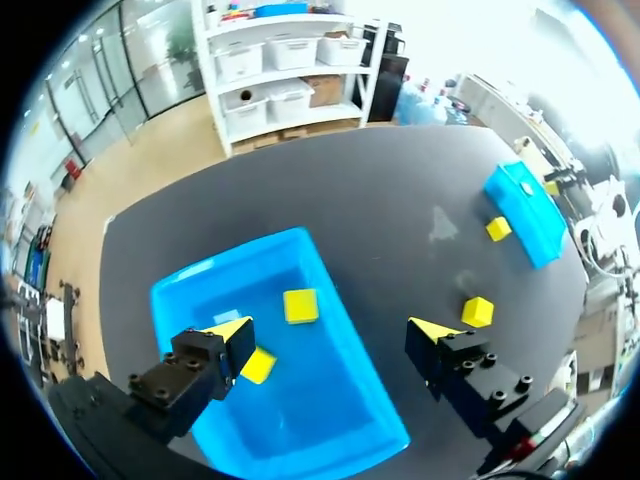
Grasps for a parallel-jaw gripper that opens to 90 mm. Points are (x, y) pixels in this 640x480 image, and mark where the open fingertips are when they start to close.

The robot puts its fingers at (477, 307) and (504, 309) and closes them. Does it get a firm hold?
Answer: No

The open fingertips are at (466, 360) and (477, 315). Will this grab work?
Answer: No

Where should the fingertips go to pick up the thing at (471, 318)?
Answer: [[463, 340], [480, 290]]

